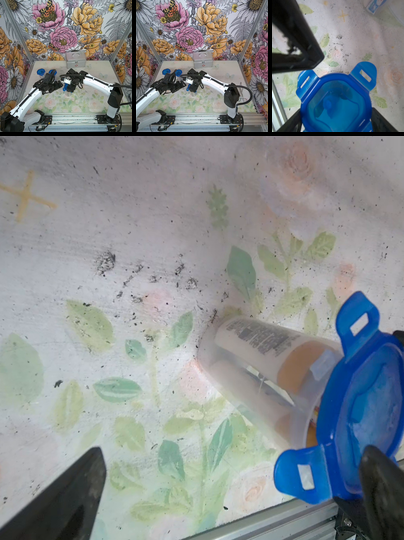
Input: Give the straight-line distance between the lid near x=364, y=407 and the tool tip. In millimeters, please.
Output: 85 mm
